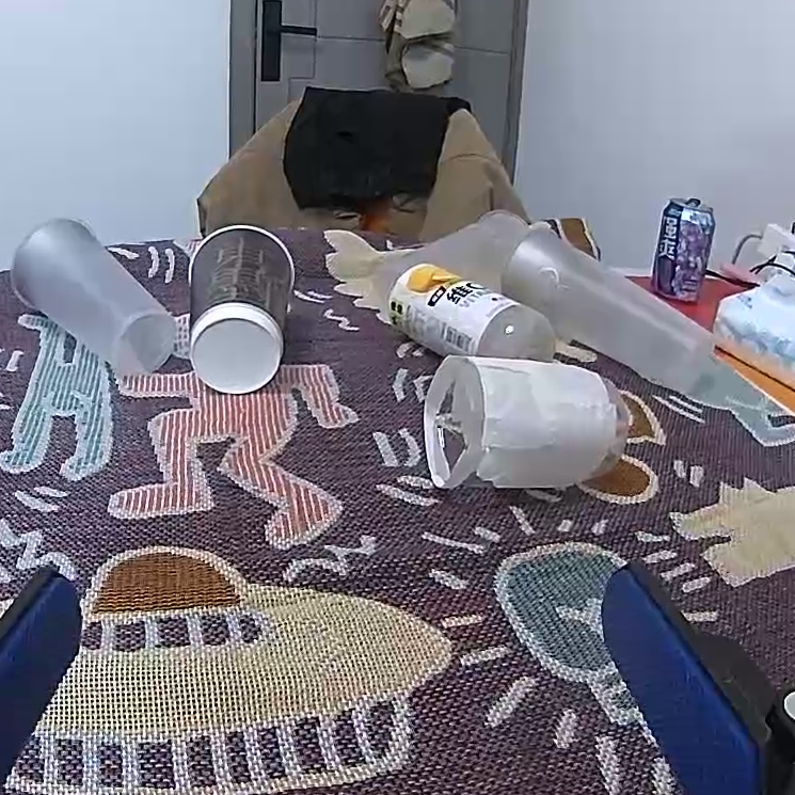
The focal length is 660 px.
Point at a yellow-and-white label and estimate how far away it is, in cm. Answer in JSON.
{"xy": [465, 315], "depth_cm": 46.0}
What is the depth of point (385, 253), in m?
0.681
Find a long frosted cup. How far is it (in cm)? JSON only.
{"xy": [611, 320], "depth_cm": 50.5}
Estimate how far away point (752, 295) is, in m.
0.549
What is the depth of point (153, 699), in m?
0.231
